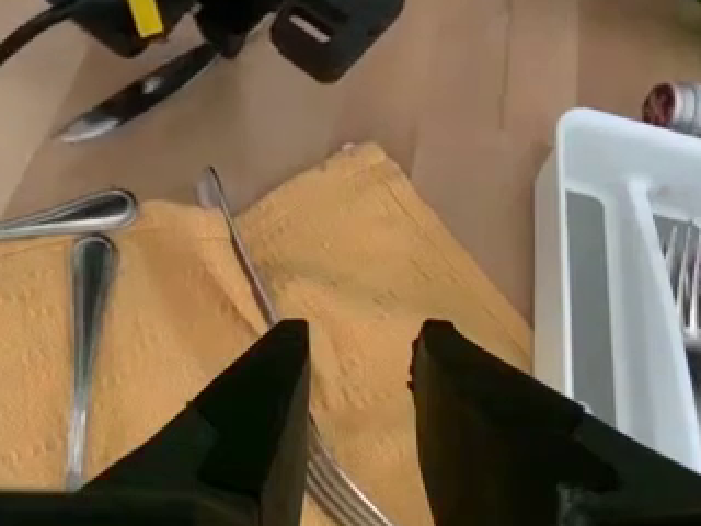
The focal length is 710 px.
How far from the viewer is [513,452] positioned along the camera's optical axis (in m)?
0.069

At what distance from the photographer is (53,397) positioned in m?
0.283

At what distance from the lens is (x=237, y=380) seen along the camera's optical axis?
8.2 cm

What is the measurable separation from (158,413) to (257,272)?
78mm

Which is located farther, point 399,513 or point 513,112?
point 513,112

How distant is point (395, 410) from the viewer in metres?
0.319

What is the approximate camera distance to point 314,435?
11.96 inches

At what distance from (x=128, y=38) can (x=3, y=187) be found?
0.113 metres

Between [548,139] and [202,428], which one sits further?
[548,139]

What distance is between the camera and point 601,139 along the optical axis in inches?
15.02

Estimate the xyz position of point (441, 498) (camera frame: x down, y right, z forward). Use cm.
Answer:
(2.9, 1.1, 9.1)

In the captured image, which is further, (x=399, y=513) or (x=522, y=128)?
(x=522, y=128)

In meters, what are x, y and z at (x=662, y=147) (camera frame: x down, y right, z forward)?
(-0.060, 0.161, 0.385)

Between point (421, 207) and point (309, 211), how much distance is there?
0.059 meters

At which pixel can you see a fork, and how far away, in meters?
[351,502], 0.295 meters

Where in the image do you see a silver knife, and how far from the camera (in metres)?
(141, 90), 0.369 metres

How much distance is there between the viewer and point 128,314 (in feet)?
1.007

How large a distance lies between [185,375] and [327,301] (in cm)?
7.5

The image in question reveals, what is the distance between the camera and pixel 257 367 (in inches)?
3.39
